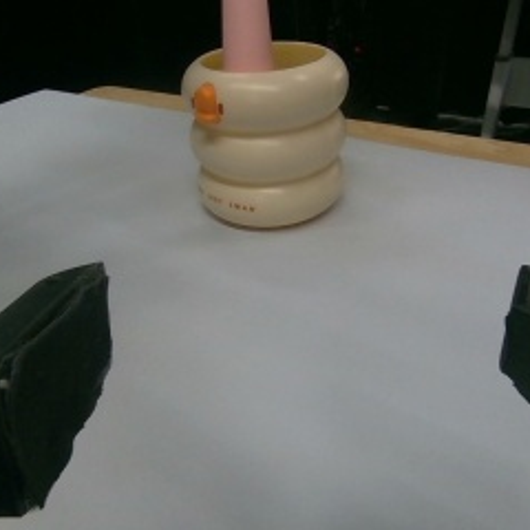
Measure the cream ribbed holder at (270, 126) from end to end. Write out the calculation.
Physical size: about 9.2 cm
Opposite edges: (265, 71), (265, 226)
Apparent size = 226 - 71 = 155 px
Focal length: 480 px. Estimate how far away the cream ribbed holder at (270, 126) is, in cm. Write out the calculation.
Depth = focal length * physical size / apparent size = 480 * 9.2 / 155 = 28.5 cm
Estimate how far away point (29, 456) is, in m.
0.066
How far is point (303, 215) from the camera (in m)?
0.308
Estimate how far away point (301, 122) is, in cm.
27.5
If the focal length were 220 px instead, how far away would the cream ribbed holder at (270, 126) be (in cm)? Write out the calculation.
Depth = focal length * physical size / apparent size = 220 * 9.2 / 155 = 13.1 cm
